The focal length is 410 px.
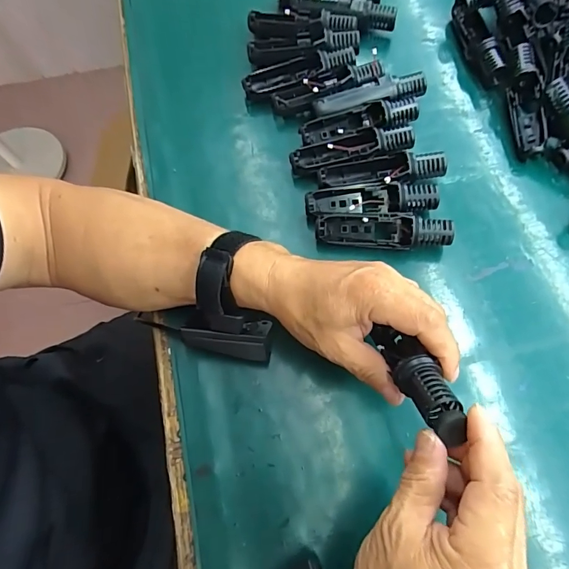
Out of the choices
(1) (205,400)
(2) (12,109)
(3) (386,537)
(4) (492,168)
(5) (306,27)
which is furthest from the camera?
(2) (12,109)

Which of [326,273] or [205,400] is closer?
[326,273]

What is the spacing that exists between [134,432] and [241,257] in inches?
11.08

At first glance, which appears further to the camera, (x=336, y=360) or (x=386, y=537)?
(x=336, y=360)

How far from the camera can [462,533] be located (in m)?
0.18

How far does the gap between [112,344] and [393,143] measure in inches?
16.79

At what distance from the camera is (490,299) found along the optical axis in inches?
13.93

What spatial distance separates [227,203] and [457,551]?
1.129 ft

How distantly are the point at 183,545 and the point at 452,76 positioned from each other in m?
0.54

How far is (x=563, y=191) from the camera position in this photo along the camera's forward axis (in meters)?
0.40

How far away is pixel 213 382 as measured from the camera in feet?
1.10

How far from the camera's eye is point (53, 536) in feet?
1.15

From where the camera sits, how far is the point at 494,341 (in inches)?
13.28

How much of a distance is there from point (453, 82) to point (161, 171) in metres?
0.34

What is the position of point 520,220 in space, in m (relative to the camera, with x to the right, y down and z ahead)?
(0.228, -0.060, 0.383)

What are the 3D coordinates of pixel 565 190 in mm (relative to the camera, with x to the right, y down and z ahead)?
(284, -92, 400)

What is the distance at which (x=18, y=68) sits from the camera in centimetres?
150.8

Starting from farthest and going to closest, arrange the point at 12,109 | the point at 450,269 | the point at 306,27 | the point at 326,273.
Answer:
the point at 12,109, the point at 306,27, the point at 450,269, the point at 326,273

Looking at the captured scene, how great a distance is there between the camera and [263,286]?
0.948 ft

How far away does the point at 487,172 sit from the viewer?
407mm

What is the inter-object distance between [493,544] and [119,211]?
0.33m

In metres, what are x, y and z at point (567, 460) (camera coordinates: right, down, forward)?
(0.220, 0.138, 0.291)

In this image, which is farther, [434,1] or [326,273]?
[434,1]
